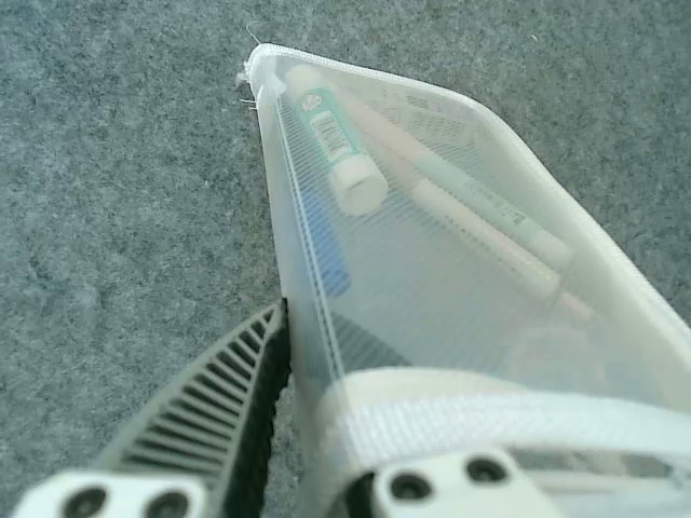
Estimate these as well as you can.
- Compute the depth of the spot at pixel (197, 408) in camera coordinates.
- 95 mm from the camera.
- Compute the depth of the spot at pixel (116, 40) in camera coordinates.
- 216 mm from the camera.
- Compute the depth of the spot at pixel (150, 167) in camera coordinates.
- 222 mm from the camera.
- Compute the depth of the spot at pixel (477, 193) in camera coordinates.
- 240 mm from the camera.
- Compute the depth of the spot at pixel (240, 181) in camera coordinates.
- 230 mm from the camera.
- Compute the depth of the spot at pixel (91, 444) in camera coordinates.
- 220 mm from the camera.
